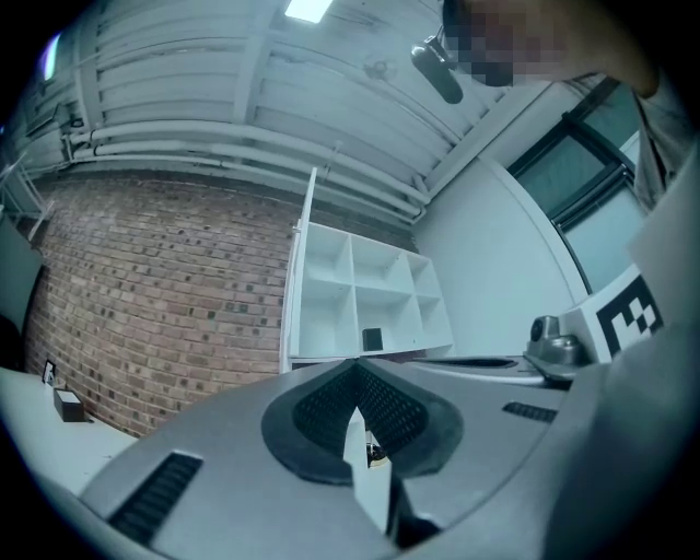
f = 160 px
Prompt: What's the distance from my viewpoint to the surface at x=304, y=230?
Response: 41.8 centimeters

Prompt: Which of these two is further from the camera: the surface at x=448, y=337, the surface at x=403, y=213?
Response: the surface at x=403, y=213

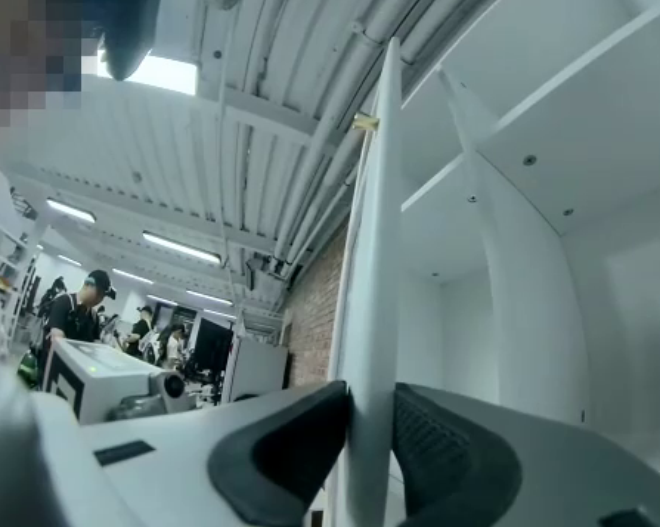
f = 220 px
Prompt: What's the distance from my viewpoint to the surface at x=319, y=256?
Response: 235.5 centimeters

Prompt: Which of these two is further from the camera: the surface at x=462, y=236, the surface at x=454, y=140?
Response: the surface at x=454, y=140

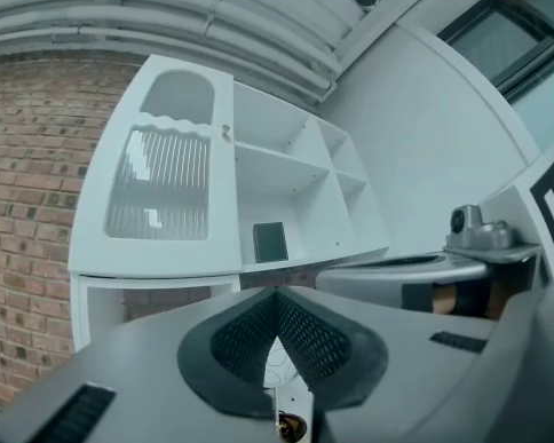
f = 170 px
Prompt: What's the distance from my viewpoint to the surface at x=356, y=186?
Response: 78.1 centimeters

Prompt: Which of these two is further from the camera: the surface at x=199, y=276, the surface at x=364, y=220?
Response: the surface at x=364, y=220

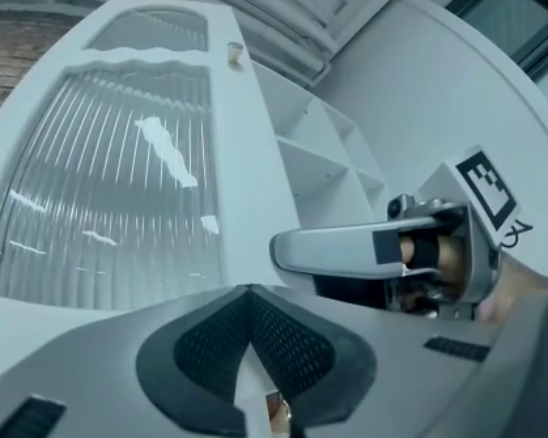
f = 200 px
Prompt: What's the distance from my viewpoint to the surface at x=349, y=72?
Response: 113.6 centimeters

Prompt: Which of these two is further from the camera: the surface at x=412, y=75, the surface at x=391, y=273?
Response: the surface at x=412, y=75

